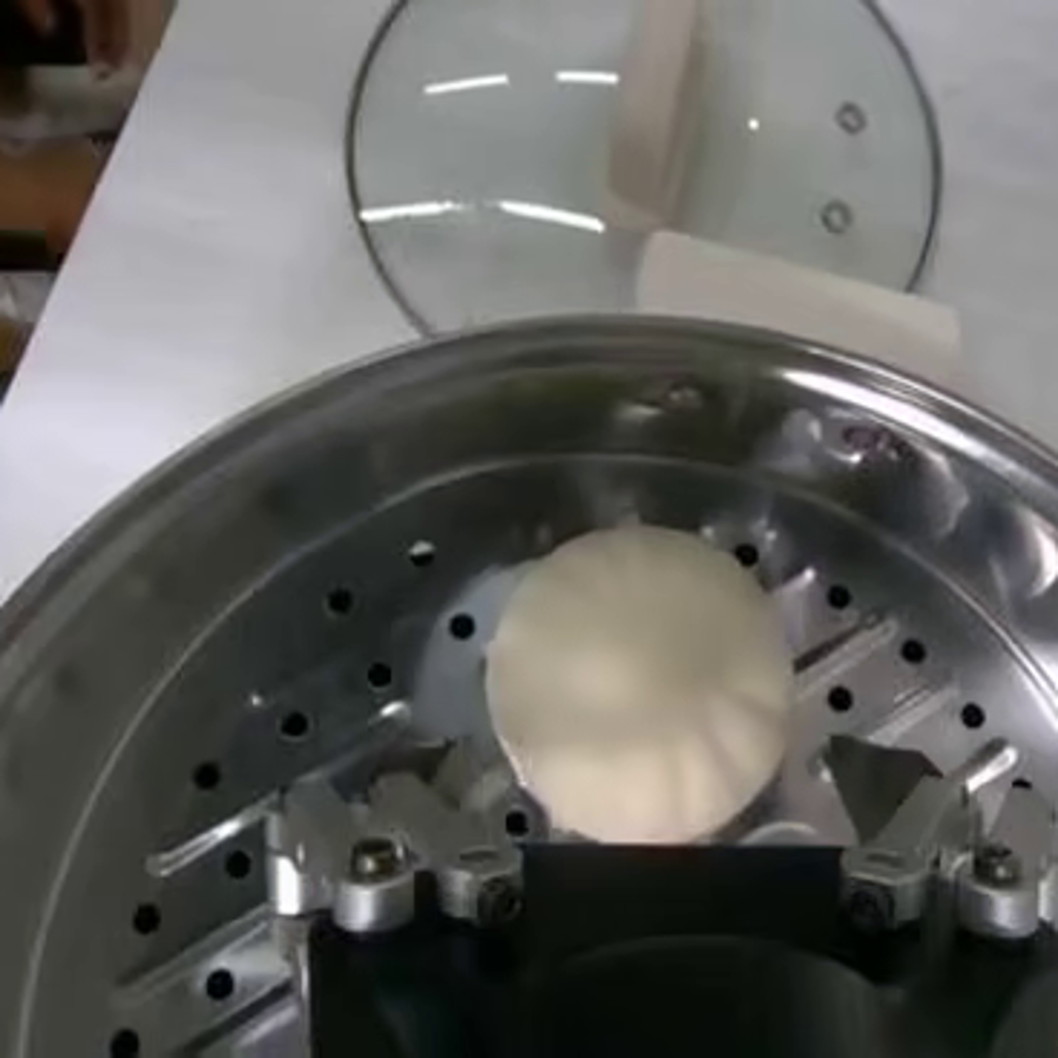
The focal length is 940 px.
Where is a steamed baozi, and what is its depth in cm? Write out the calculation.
Pixel: (633, 674)
Opposite edges: (483, 663), (790, 704)
Span in the image = sqrt((790 - 483)^2 + (704 - 663)^2) = 310 px
True span ≈ 7.6 cm
Distance = focal length * true span / span in the image = 940 * 7.6 / 310 = 23.0 cm
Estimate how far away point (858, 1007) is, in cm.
12.8
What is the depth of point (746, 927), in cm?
14.5
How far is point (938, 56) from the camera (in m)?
0.481
